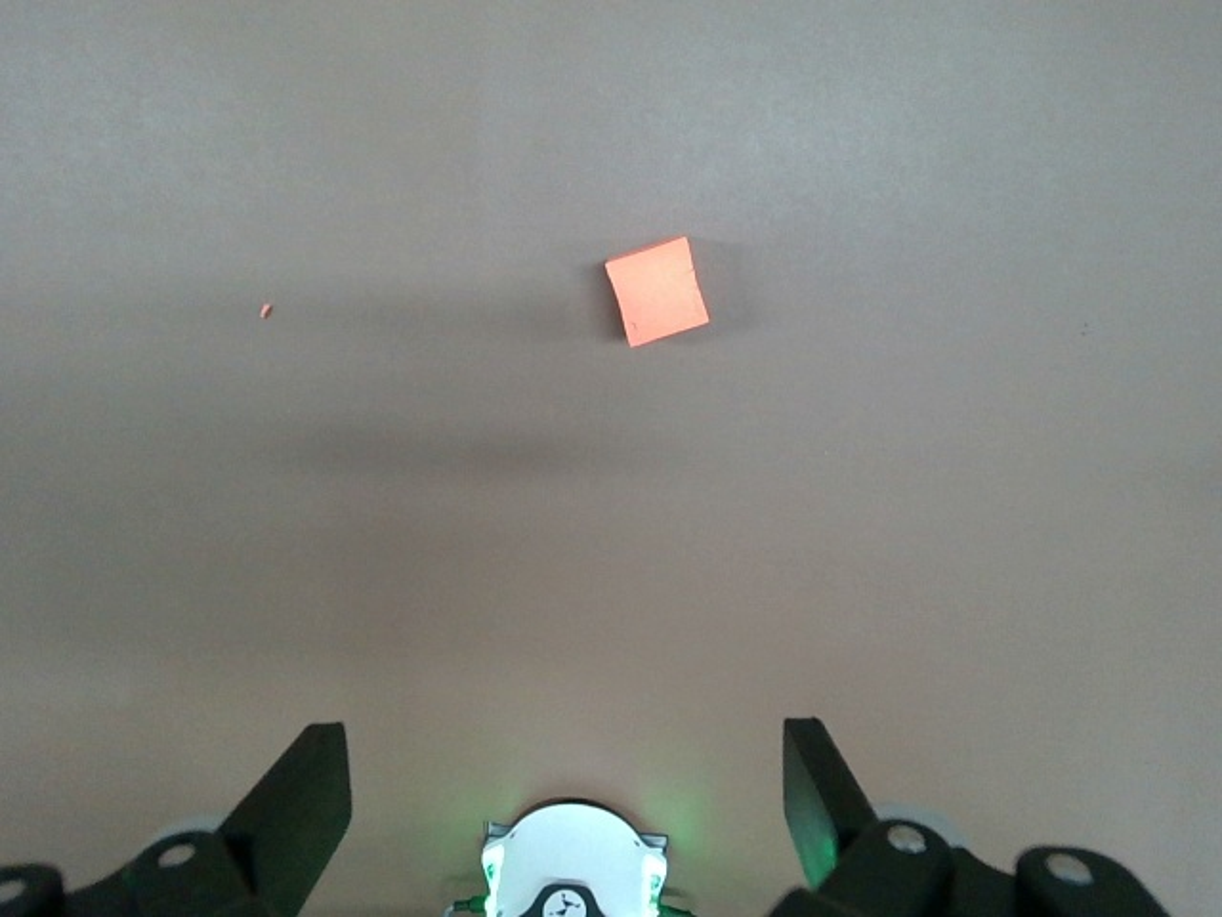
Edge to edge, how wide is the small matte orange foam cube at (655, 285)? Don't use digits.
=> Fifty-nine millimetres
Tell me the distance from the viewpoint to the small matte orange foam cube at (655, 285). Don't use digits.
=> Five hundred forty-two millimetres
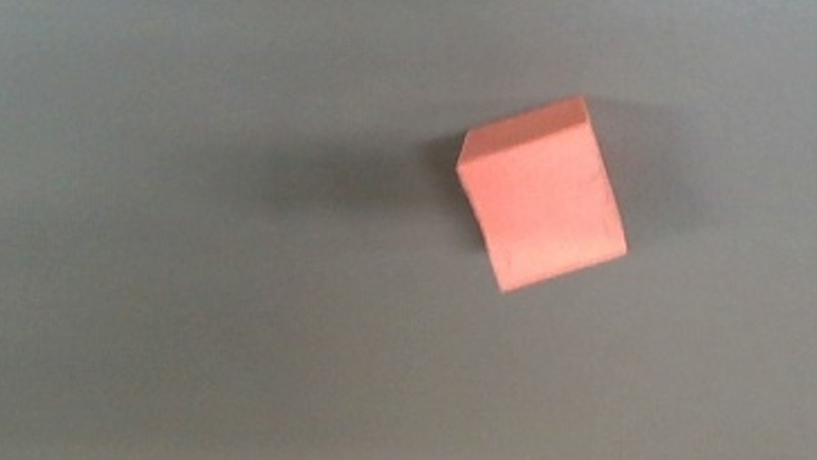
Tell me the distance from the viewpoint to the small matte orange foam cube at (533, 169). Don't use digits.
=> Three hundred seventy-eight millimetres
